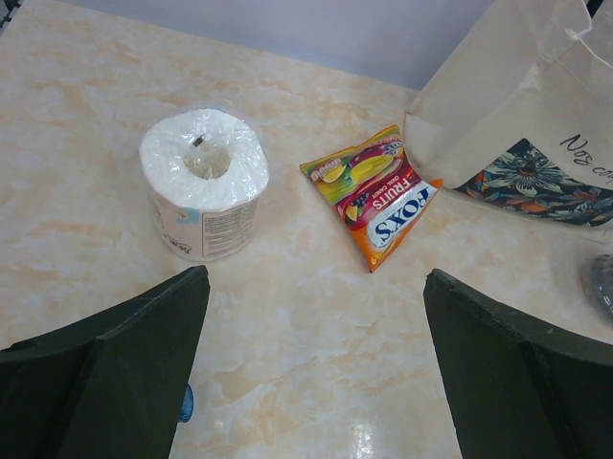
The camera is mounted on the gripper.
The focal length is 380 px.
### Quick one: the surface at column 266, row 248 nearer the lens than the surface at column 446, row 93? (yes/no)
yes

### How far from the camera would you say the surface at column 331, row 310 is? [m] Use a full sentence.
Looking through the camera, the surface at column 331, row 310 is about 0.400 m away.

### For this image, is the camera closer to the candy packet at column 375, row 196 or not, when compared with the white paper roll at column 203, row 182? (yes/no)
no

